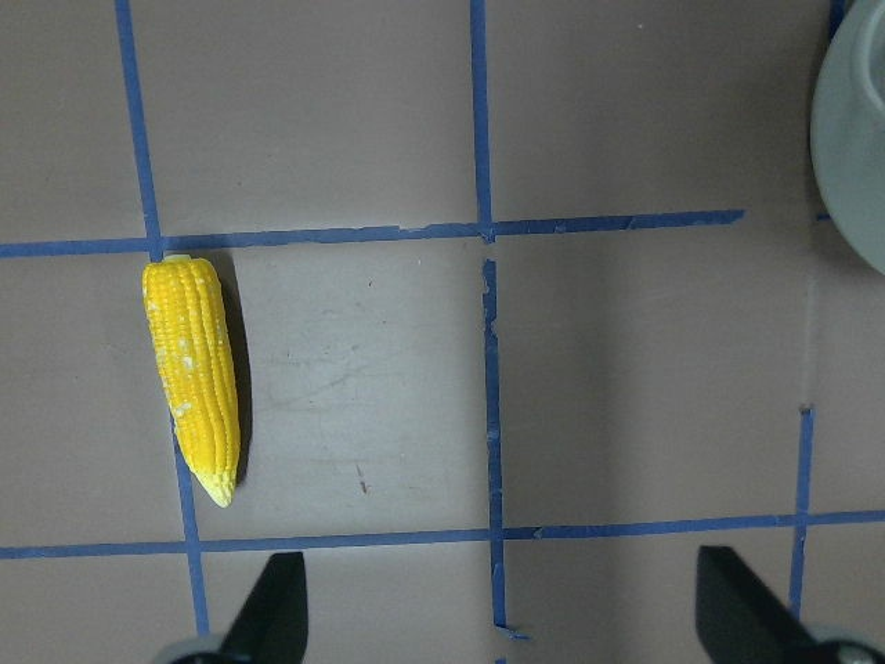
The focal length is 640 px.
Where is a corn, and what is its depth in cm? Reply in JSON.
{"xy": [180, 287], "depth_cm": 42.4}
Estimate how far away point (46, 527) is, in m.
0.508
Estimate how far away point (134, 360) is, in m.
0.482
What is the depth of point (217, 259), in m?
0.466
